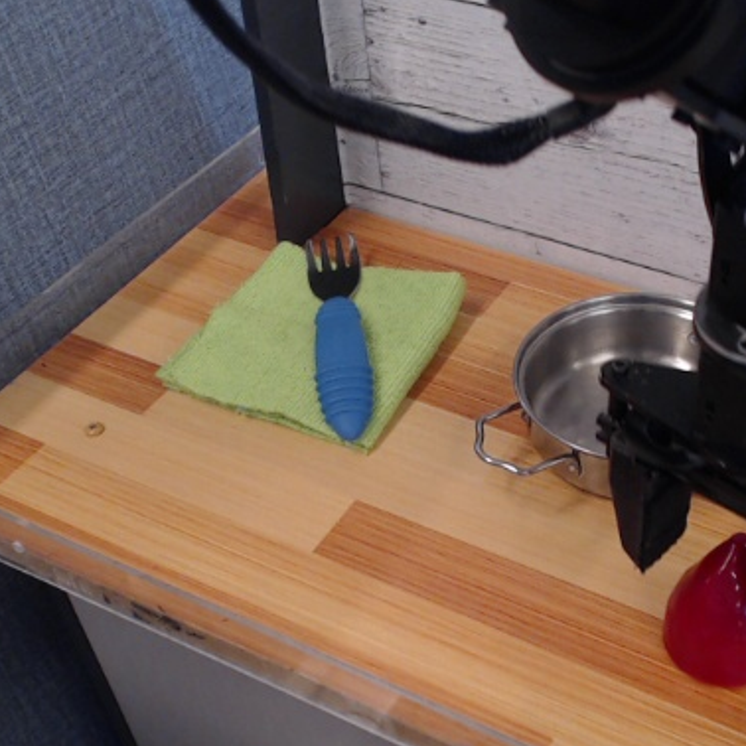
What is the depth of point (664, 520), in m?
0.388
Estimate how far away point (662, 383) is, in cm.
35.9
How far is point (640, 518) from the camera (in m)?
0.374
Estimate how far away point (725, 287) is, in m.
0.302
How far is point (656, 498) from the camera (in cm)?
37.4
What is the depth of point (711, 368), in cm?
32.0
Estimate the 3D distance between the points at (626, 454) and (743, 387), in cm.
5.5
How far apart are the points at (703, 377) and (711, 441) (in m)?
0.021
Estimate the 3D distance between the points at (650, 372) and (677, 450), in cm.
2.5
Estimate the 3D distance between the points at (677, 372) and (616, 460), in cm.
3.3
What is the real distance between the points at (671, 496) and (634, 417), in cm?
3.4
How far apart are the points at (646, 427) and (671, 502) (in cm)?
3.6
